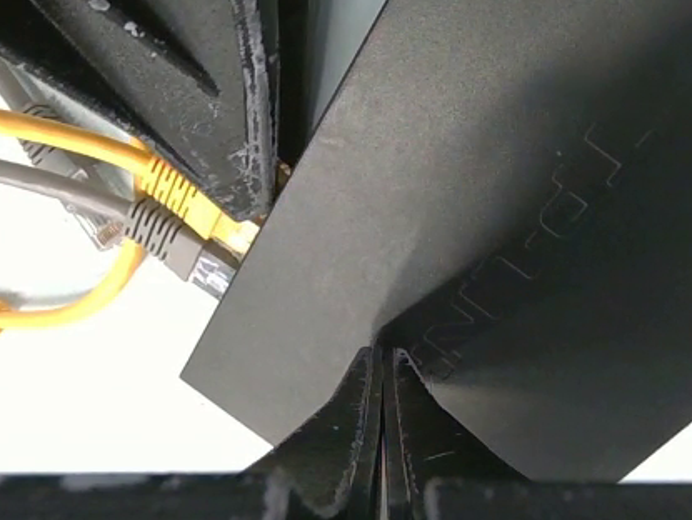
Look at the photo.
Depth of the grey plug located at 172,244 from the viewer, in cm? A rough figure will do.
17 cm.
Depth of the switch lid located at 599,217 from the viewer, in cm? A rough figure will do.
12 cm.
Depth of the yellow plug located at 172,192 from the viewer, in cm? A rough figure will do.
16 cm.
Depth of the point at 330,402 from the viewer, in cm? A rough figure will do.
11 cm.
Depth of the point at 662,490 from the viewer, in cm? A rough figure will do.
3 cm.
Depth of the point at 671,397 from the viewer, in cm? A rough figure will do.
13 cm.
